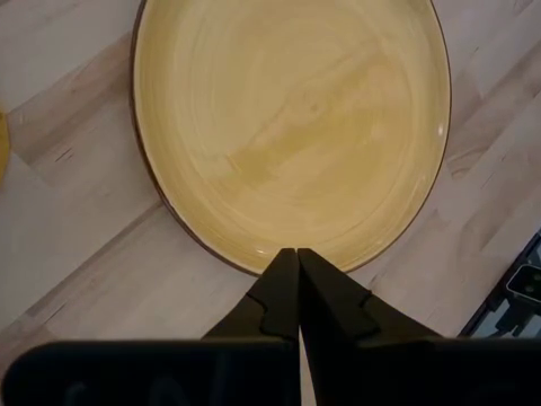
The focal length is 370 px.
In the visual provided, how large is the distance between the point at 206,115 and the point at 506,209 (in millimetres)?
374

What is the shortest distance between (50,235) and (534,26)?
20.71 inches

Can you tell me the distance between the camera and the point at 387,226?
317 millimetres

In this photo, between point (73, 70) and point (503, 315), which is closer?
point (73, 70)

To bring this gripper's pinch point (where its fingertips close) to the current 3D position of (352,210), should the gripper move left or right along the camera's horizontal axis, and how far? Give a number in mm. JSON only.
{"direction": "right", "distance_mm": 61}

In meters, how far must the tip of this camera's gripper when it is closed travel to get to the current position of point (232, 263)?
0.147

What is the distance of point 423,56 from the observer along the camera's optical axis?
1.046 feet

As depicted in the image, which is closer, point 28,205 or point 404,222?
point 28,205

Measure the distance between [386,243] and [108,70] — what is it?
0.246m

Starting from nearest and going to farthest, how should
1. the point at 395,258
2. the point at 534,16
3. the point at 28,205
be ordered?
the point at 28,205 → the point at 395,258 → the point at 534,16

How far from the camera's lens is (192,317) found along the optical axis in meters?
0.262

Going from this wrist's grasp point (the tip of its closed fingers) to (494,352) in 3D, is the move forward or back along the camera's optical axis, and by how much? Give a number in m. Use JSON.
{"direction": "back", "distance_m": 0.074}

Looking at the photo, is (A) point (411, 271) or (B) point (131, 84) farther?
(A) point (411, 271)

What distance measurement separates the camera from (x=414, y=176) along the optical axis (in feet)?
1.075

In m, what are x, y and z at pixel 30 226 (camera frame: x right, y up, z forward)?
(-0.140, -0.014, 0.210)

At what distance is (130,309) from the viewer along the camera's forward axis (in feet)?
0.791

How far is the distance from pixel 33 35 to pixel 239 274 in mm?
199

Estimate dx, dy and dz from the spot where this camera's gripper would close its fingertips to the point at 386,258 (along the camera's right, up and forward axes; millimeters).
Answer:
(101, -33, 238)

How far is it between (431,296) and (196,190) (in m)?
0.279

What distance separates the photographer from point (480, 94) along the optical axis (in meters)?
0.385

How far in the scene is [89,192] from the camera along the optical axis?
8.77 inches

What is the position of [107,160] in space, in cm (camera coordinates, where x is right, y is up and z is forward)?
(-10.2, 2.6, 22.6)

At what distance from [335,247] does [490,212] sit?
0.229m

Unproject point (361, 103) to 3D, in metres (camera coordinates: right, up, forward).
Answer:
(0.076, 0.083, 0.306)

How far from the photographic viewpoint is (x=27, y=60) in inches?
7.91

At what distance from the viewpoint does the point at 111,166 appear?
227 mm

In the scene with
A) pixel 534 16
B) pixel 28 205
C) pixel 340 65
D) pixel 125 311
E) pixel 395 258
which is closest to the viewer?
pixel 28 205
